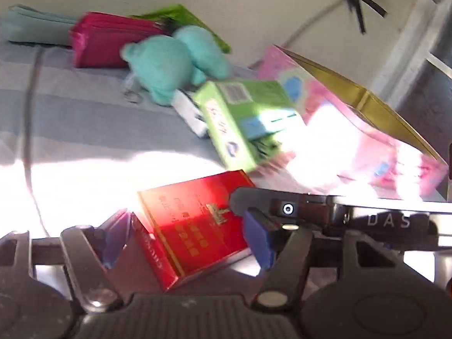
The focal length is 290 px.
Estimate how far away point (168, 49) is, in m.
0.286
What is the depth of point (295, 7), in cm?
49.9
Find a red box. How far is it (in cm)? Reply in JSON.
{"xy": [188, 231], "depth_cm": 13.7}
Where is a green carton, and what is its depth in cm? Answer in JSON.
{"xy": [244, 114], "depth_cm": 24.2}
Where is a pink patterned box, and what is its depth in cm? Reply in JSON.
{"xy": [334, 144], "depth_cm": 31.2}
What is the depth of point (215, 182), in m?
0.163
